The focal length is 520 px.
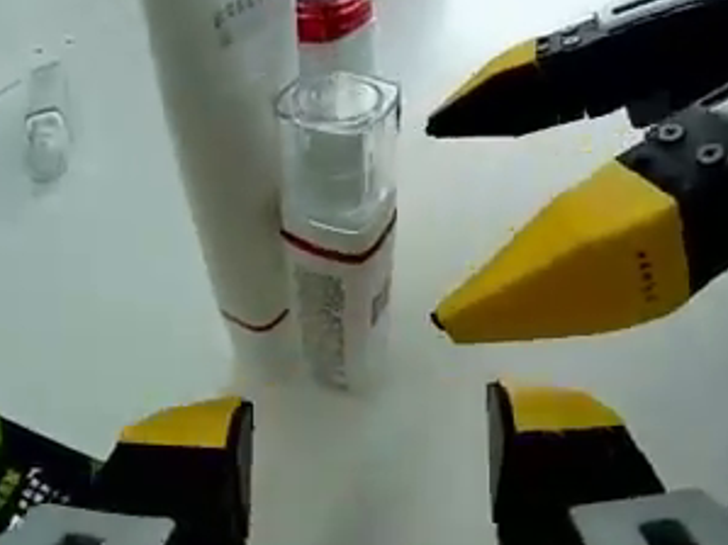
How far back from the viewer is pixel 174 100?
11.3cm

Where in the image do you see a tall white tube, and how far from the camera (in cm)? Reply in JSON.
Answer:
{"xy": [213, 54], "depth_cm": 10.5}

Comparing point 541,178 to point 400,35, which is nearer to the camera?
point 541,178

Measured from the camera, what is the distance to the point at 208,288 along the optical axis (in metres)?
0.234

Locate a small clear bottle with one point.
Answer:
(45, 135)

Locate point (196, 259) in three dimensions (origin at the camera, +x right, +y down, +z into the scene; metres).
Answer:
(-0.083, -0.004, 0.246)

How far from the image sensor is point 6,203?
0.264 metres

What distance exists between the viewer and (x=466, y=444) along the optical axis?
0.612ft

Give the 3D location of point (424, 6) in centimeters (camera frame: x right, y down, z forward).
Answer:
(6.7, -28.5, 49.9)

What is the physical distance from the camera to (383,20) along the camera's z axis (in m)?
0.465

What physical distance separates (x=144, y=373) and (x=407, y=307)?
118 mm

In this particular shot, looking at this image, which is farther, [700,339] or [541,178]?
[541,178]

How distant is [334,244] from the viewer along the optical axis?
0.137 m

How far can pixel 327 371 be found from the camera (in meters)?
0.192

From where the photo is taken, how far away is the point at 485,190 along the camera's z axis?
0.287m

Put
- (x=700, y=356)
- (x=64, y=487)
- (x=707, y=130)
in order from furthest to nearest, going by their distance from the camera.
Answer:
1. (x=700, y=356)
2. (x=64, y=487)
3. (x=707, y=130)

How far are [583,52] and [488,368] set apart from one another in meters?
0.131

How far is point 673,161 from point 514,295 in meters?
0.039

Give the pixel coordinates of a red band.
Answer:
(344, 256)

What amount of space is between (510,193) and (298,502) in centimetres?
20.2
